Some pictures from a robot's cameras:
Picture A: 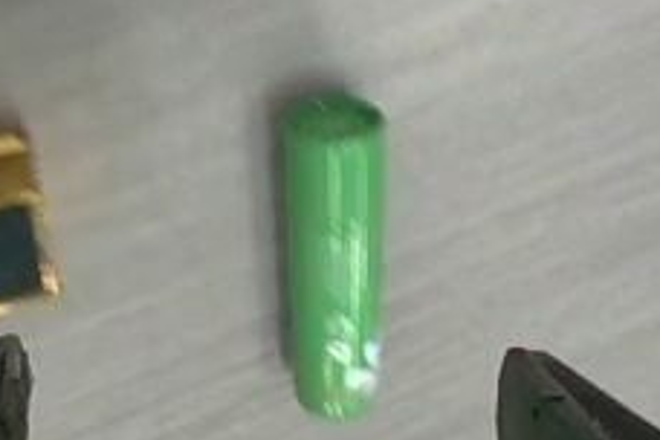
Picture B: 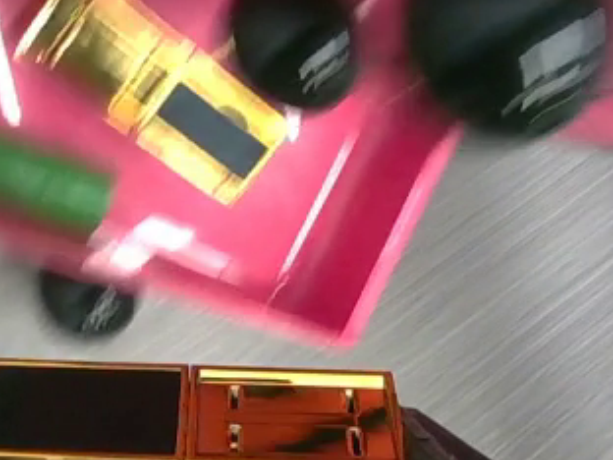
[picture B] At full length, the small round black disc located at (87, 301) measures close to 1 inch.
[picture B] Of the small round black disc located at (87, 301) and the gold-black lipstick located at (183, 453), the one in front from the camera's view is the gold-black lipstick.
